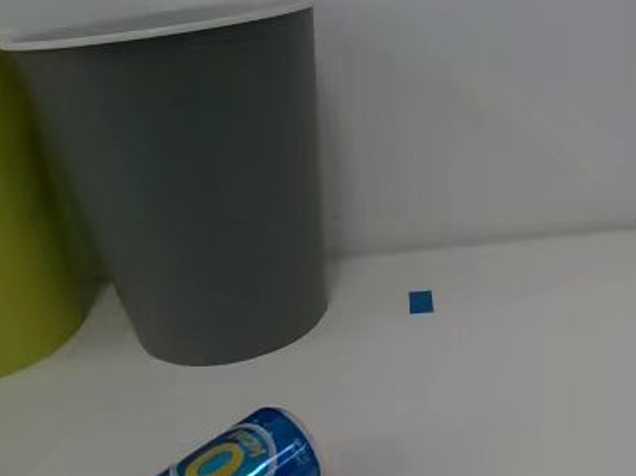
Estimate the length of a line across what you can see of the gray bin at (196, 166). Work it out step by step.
Physical size ~ 28.0 cm
Edge pixels: (155, 16), (211, 364)
Apparent size = sqrt((211 - 155)**2 + (364 - 16)**2) = 352 px
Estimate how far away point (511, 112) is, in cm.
58.2
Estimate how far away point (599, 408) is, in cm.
40.8
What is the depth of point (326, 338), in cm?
51.4
